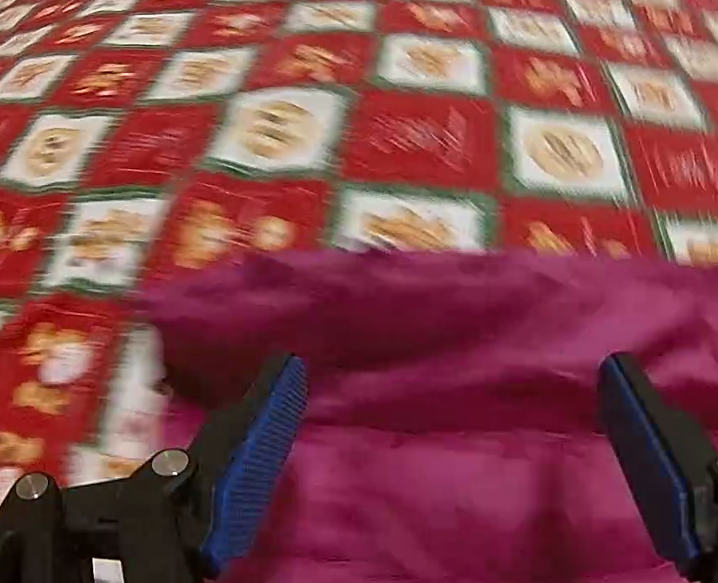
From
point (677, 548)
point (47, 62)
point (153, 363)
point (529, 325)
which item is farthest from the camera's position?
point (47, 62)

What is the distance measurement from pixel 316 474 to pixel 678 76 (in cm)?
45.6

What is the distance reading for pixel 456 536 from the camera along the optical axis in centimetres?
13.7

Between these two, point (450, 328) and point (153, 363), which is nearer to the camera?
point (450, 328)

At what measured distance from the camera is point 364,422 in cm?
16.2

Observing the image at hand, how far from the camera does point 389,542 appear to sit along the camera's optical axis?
141 millimetres

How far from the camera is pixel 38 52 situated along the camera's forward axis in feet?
1.401

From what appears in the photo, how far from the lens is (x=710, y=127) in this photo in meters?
0.334

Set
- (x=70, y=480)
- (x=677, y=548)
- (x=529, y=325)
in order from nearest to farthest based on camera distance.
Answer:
(x=677, y=548)
(x=529, y=325)
(x=70, y=480)

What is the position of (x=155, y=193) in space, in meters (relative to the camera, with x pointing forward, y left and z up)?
(0.303, 0.129, 0.057)

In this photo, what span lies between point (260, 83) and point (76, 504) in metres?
0.345

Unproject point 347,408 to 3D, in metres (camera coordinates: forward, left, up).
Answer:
(0.162, 0.004, -0.037)

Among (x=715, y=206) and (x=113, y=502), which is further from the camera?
(x=715, y=206)

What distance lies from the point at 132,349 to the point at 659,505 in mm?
233

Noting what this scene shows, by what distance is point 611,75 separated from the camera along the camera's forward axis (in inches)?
14.71

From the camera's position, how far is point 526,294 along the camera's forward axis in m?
0.148

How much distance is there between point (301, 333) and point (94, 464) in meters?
0.131

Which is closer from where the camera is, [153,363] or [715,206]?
[153,363]

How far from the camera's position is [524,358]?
149mm

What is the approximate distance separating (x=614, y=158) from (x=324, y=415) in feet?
0.876

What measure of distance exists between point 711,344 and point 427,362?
9.8 centimetres

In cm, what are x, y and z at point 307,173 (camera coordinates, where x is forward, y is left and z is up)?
(30.3, 3.2, 6.9)

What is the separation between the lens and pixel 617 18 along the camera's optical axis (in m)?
0.456
